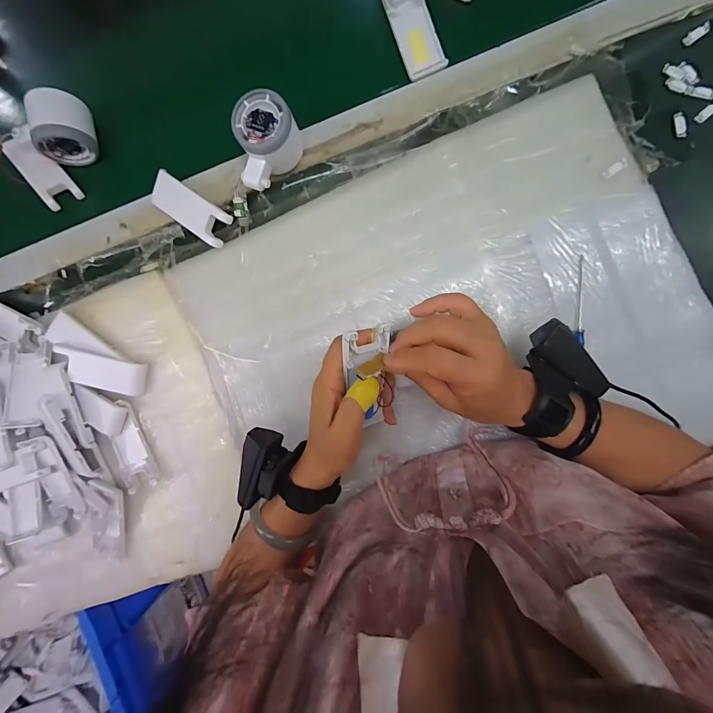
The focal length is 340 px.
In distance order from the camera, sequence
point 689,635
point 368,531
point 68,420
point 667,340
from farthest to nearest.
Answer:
point 68,420 > point 667,340 > point 368,531 > point 689,635

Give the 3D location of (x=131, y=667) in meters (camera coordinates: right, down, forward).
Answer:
(-0.332, 0.458, 0.510)

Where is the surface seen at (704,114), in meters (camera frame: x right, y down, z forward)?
(0.338, -0.236, 0.331)

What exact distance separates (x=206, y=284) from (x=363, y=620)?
356mm

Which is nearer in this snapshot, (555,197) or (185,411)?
(555,197)

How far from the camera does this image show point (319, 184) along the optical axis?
1.240 feet

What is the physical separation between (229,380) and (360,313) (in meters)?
0.169

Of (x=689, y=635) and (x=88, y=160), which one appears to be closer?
(x=689, y=635)

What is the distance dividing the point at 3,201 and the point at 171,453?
743mm

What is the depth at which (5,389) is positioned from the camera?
1.306ft

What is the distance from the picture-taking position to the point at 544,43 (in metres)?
0.342

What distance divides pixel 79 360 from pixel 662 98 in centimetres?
66.6

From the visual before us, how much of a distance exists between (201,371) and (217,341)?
0.039 m

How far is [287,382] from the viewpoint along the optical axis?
39.5cm

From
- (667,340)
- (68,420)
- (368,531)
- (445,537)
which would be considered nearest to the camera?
(445,537)

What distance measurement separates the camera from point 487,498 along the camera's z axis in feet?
0.936

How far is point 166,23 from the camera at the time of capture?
671mm

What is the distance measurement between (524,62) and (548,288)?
0.228 m

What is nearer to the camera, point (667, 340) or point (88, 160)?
point (667, 340)

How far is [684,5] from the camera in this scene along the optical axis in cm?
32.3

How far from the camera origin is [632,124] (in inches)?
13.27

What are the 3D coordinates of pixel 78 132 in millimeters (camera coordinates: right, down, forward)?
(-307, -248, 384)

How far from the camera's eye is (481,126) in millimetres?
348
